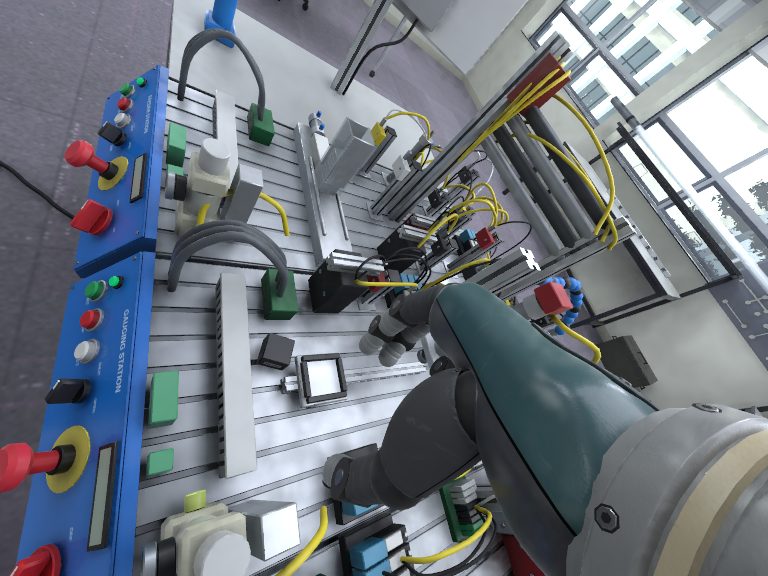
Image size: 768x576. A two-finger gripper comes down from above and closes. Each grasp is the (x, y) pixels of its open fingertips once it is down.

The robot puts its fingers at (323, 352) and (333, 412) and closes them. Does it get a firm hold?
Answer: Yes

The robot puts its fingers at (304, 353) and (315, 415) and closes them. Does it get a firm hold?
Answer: Yes

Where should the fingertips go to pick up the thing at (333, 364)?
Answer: [[312, 352], [320, 414]]

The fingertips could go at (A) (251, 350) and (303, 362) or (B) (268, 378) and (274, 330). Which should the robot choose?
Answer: B

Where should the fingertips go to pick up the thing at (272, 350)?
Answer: [[271, 385], [278, 326]]

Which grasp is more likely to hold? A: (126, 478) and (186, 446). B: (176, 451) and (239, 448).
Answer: A

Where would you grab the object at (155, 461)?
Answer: [[132, 468], [183, 458]]

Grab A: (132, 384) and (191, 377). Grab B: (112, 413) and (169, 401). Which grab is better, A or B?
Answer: A

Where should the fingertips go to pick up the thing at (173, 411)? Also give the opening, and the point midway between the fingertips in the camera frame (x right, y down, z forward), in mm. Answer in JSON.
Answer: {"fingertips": [[136, 405], [186, 398]], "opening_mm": 44, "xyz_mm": [-242, 124, 331]}

